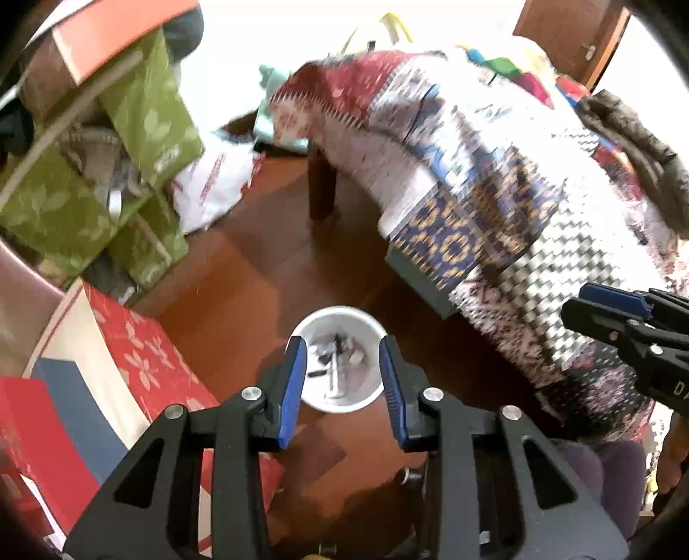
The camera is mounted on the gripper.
For the spot at pixel (343,51) and the spot at pixel (178,393), which is farther from the camera?
the spot at pixel (343,51)
For the white bin at (340,358) and the wood floor at (241,275), which is farther from the camera?
the wood floor
For the spot at pixel (452,94) and the spot at pixel (177,167), which is farther from the camera?
the spot at pixel (177,167)
For the spot at pixel (480,82) and the spot at pixel (149,129), which is farther from the camera?
the spot at pixel (480,82)
